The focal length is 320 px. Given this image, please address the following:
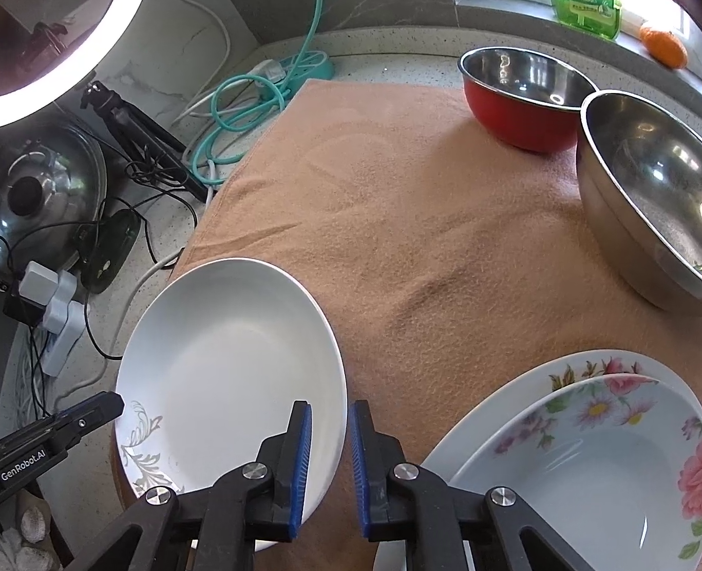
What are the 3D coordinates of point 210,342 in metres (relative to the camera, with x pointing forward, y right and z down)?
(0.202, -0.097, 0.038)

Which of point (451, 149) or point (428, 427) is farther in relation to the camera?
point (451, 149)

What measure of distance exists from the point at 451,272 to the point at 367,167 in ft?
0.357

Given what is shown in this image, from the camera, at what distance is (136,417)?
0.180m

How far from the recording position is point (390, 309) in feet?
0.581

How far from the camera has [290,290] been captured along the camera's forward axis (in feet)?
0.555

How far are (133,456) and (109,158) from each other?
48.3 cm

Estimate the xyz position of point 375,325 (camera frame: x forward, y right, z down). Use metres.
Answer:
(0.176, 0.014, 0.022)

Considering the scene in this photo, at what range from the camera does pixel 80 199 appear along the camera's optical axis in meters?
0.376

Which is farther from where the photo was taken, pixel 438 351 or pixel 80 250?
pixel 80 250

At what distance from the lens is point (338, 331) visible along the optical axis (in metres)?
0.181

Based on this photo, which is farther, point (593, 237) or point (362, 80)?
point (362, 80)

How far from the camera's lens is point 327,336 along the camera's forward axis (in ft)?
0.491

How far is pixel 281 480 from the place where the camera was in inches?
2.70

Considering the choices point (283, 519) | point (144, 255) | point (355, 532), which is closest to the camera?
point (283, 519)

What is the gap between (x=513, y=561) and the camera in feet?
0.125

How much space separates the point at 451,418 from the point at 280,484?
105 mm

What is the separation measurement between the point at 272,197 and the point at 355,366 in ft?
0.499

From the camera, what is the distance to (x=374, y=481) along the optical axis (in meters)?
0.070

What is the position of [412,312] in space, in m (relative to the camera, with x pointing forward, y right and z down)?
(0.173, 0.034, 0.014)

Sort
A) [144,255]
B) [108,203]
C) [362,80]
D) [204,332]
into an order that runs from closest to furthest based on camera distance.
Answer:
[204,332] < [144,255] < [362,80] < [108,203]

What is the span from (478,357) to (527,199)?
0.366ft

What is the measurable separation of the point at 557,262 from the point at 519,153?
0.095 meters
